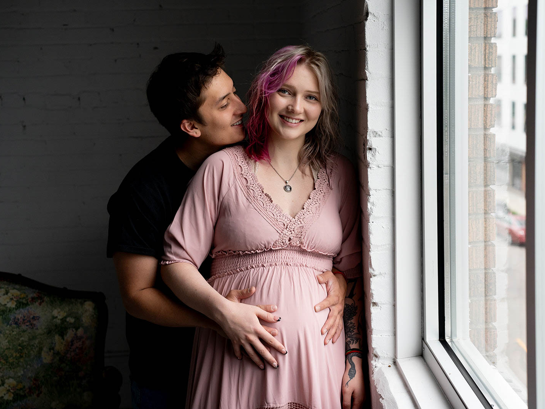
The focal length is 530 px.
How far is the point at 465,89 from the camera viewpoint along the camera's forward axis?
1.43 m

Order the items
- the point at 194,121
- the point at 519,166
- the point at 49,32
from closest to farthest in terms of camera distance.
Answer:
the point at 519,166
the point at 194,121
the point at 49,32

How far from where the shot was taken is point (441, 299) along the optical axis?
1.65 metres

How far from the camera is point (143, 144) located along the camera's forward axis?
3.04 meters

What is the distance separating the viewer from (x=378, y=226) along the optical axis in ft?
5.44

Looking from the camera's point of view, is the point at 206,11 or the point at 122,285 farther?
the point at 206,11

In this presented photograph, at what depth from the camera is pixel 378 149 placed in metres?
1.62

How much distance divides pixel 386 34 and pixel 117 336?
2.51 metres

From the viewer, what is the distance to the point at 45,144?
300 centimetres

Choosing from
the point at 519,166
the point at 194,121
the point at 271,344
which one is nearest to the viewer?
the point at 519,166

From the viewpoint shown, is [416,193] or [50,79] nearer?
[416,193]

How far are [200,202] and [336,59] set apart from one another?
918 millimetres

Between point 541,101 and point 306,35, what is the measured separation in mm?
2045

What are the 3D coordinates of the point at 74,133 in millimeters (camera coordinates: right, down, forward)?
(-1109, -395, 2998)

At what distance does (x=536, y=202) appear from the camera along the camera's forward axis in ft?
3.16

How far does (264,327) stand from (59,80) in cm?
205

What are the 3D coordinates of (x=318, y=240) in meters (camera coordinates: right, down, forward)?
(0.14, 0.11, 1.66)

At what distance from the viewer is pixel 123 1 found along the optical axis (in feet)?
9.53

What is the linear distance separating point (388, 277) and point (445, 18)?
2.56 ft

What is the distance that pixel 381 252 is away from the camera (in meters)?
1.67

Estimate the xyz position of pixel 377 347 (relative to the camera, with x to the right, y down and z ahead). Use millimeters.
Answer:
(337, 459, 1718)

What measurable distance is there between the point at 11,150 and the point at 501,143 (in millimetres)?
2663
